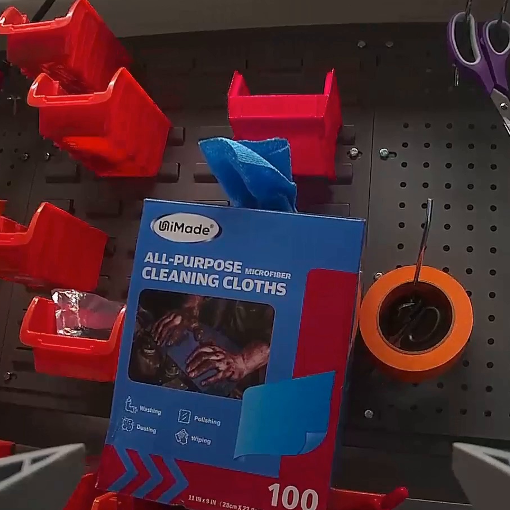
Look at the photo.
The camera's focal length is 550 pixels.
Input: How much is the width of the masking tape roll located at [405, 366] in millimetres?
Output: I'd put it at 116 mm.
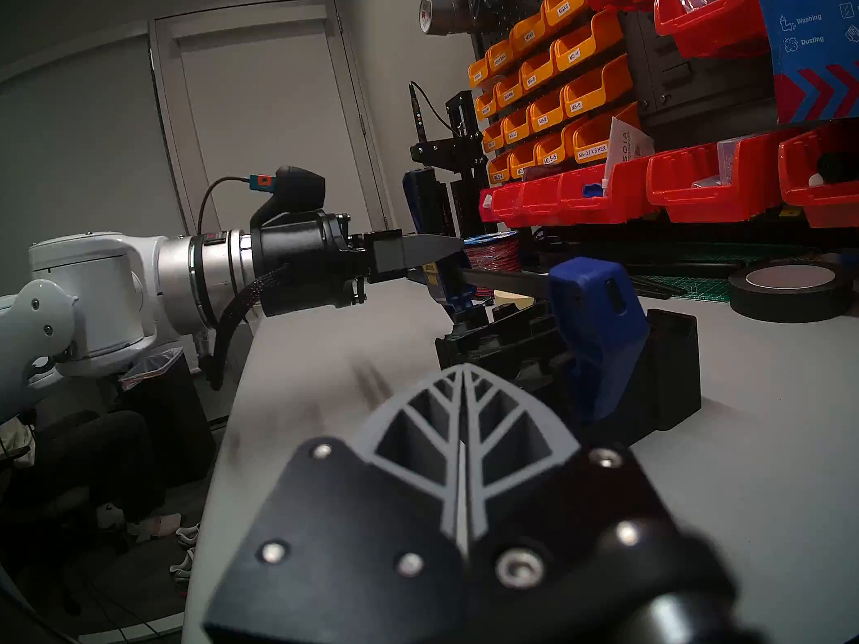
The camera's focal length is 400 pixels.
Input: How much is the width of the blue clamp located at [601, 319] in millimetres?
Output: I'd put it at 32 mm.
